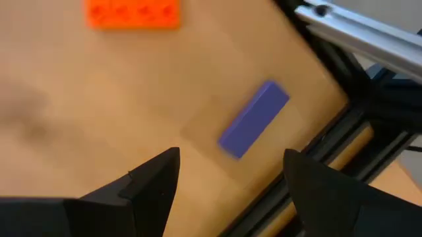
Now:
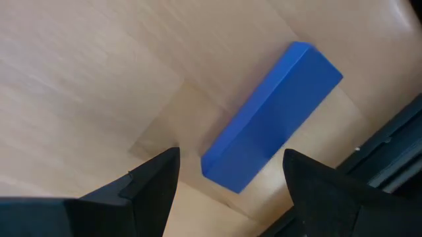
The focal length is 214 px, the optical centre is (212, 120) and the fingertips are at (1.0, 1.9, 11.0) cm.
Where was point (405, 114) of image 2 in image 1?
[331, 124]
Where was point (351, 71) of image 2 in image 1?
[297, 95]
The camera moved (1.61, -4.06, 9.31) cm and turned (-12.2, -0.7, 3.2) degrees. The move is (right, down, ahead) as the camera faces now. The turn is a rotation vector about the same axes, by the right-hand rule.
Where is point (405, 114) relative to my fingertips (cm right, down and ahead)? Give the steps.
Same point in image 1: (331, 124)
Lens distortion: small
With the camera's turn undone = (331, 124) rotated by (12.2, 0.7, -3.2) degrees = (336, 71)
Parallax in x = 336 - 405 = -69 px
Pixels from centre = 336 - 212 = 124 px
Depth = (focal length * move right - pixels from centre * move ahead) / parallax = (214 * 1.61 - 124 * 9.31) / (-69) = (344.54 - 1154.44) / (-69) = -809.9 / (-69) = 11.7 cm
Right of the camera ~ 10.7 cm
Down from the camera ~ -0.4 cm
Offset = (right, down, depth) - fingertips = (10.7, -0.4, 11.7) - (1.0, 1.9, 11.0) = (9.7, -2.3, 0.7) cm
Would closing now pinch that exact spot? no
